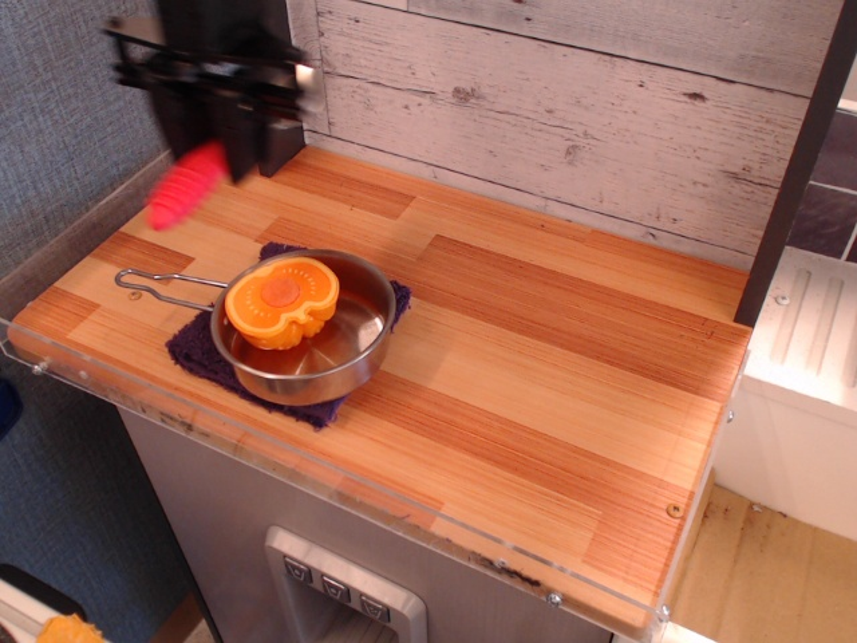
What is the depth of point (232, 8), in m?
0.354
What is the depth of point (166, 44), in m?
0.355
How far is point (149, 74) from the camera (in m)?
0.369
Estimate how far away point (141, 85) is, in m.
0.386
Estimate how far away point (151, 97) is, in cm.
37.5
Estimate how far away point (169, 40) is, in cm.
35.3
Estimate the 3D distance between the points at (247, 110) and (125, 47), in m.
0.071
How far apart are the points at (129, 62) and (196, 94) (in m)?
0.039
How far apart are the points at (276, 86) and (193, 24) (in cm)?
4.3
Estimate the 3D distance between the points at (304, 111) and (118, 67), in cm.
9.7
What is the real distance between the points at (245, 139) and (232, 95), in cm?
2.2
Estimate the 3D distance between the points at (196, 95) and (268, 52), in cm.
4.8
